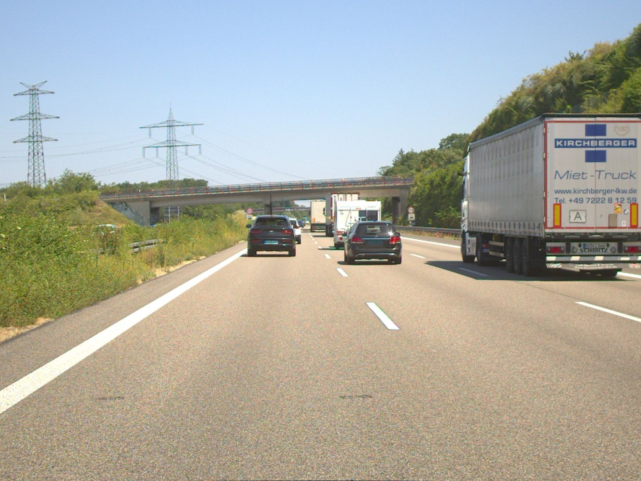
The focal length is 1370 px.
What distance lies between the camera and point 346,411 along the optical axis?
11.0m

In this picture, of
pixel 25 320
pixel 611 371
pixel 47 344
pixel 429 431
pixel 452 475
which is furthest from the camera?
pixel 25 320

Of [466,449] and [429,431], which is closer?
[466,449]

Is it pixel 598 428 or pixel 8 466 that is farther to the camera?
pixel 598 428

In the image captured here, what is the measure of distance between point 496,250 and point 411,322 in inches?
943

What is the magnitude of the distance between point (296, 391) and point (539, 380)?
2.48m

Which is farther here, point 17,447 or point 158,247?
point 158,247

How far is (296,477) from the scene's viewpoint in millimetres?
8140

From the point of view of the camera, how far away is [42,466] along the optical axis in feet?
27.9

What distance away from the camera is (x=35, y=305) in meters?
21.3

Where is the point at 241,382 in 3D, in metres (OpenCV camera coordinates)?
(-0.75, 1.32, 12.91)

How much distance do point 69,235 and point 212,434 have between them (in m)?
17.5

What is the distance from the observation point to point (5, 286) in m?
20.2

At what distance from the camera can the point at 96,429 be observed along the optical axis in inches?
392

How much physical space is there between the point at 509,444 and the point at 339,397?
9.17 feet

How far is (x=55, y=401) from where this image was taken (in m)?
11.5

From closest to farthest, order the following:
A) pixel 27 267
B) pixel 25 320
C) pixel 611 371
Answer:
pixel 611 371 → pixel 25 320 → pixel 27 267

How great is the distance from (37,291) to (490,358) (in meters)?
8.55

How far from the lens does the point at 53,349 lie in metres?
16.0

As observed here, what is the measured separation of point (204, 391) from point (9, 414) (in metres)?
2.01

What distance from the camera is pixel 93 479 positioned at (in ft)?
26.6

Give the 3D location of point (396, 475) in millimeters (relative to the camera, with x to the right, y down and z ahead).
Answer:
(455, 1393, 8183)

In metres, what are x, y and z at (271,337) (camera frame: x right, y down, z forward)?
(-0.64, 1.24, 17.65)
